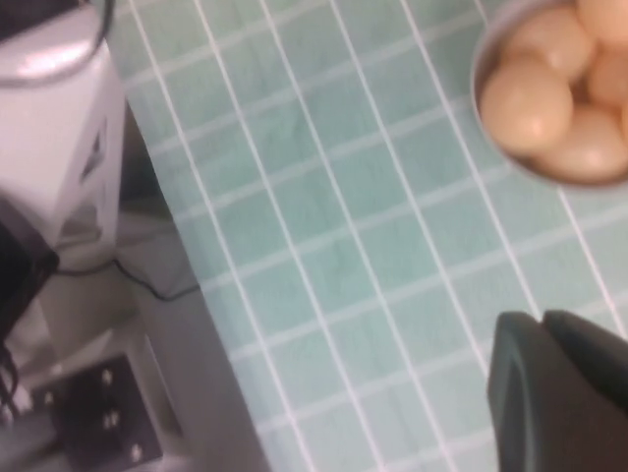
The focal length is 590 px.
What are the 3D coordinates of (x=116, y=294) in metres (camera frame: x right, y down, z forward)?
(-0.136, 0.040, 0.408)

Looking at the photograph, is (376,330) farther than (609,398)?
Yes

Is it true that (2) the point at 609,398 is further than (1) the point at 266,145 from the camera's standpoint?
No

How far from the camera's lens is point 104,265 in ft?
1.344

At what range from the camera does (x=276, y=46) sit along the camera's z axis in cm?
38.0

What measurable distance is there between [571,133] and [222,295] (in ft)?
0.724

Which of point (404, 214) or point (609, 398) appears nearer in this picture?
point (609, 398)

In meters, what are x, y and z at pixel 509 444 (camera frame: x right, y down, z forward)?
(0.035, 0.037, 0.107)

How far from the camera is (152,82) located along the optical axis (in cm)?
38.9

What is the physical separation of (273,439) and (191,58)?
0.810ft

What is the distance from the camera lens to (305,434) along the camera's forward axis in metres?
0.361

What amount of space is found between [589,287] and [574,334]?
270 millimetres

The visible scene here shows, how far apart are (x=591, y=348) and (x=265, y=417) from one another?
0.294 meters

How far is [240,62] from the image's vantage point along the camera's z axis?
1.254ft

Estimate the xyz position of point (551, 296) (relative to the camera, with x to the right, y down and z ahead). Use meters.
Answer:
(0.138, 0.035, 0.348)

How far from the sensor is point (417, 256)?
1.179 feet

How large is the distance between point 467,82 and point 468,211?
79 mm

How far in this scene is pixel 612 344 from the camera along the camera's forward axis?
3.86 inches

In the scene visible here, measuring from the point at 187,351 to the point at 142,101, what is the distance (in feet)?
0.551

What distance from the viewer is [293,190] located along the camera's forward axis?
1.221ft

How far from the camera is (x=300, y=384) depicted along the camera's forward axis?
1.192 ft
